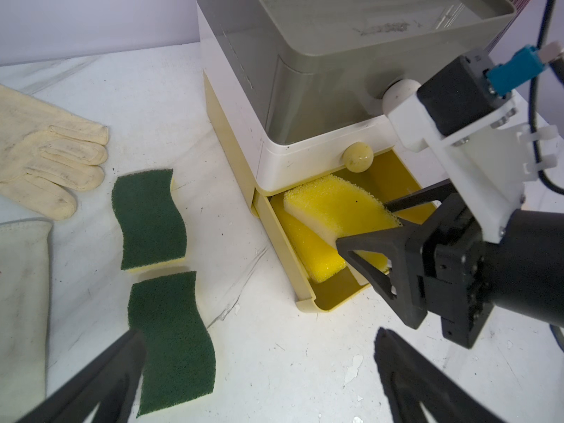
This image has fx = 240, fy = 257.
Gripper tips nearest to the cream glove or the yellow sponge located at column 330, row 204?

The yellow sponge

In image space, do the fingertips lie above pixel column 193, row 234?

No

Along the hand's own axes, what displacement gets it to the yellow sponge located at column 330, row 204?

Right: 7.0 cm, then down: 2.1 cm, then forward: 15.8 cm

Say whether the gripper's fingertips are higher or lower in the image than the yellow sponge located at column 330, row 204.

Lower

